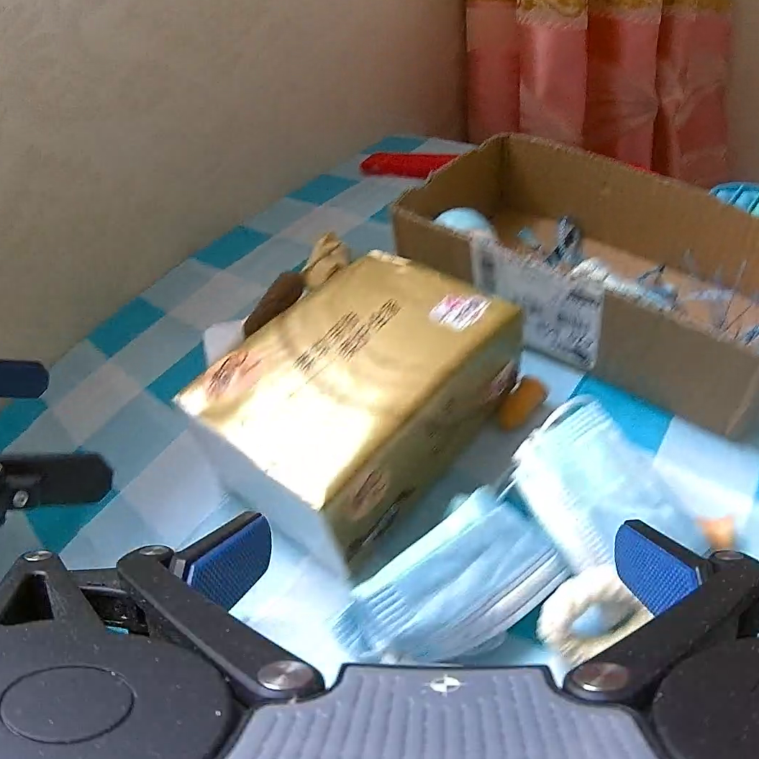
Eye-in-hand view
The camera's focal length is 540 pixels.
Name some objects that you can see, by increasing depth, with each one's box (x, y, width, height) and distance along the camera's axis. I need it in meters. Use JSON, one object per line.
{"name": "beige scrunchie", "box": [537, 565, 116, 100], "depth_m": 0.179}
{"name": "blue face mask", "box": [333, 488, 236, 174], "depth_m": 0.182}
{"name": "cardboard box", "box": [176, 252, 346, 325], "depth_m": 0.198}
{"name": "small orange object", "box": [696, 515, 39, 35], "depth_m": 0.209}
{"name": "blue face mask", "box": [513, 397, 190, 176], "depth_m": 0.212}
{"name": "dark brown object", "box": [243, 271, 62, 66], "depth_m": 0.257}
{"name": "small orange object", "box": [496, 376, 52, 55], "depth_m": 0.267}
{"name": "light blue ball", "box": [434, 207, 61, 30], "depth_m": 0.311}
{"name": "beige scrunchie", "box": [301, 232, 49, 59], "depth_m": 0.347}
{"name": "red plastic object", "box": [360, 153, 97, 25], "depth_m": 0.473}

